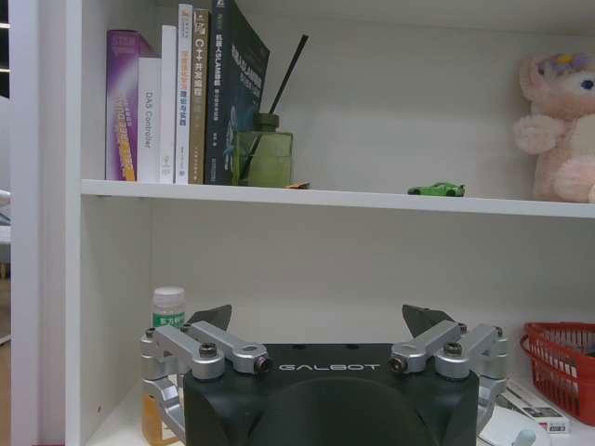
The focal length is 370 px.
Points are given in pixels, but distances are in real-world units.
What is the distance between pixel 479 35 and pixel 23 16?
0.828 meters

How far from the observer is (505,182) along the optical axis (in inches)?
27.63

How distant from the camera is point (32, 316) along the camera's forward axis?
0.690 metres

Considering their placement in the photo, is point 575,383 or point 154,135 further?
point 575,383

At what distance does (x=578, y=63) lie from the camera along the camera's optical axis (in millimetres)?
614

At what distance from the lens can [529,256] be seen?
71.6 centimetres

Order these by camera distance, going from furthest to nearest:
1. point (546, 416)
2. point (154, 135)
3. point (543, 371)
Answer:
point (543, 371)
point (546, 416)
point (154, 135)

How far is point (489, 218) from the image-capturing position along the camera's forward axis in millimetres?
692

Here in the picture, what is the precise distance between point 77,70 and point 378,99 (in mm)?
485

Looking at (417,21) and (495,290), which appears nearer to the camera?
(417,21)

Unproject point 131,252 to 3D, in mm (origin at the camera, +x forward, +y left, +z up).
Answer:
(600, 275, -40)

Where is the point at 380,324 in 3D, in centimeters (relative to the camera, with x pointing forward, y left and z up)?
(71.5, -16.0, -18.9)

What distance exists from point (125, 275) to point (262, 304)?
25.1 cm

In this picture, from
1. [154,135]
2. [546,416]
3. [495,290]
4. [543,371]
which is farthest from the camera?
[495,290]

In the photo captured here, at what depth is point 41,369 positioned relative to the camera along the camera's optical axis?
704mm

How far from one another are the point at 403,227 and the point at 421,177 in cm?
10.1

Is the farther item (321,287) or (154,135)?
(321,287)

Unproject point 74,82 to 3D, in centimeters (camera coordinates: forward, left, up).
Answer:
(42.9, 26.4, 17.3)

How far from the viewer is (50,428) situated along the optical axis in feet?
2.364

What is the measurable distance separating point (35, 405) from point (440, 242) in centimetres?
84.3

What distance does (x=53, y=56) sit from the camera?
2.184 feet

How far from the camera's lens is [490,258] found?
714mm

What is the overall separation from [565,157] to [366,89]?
0.351 metres
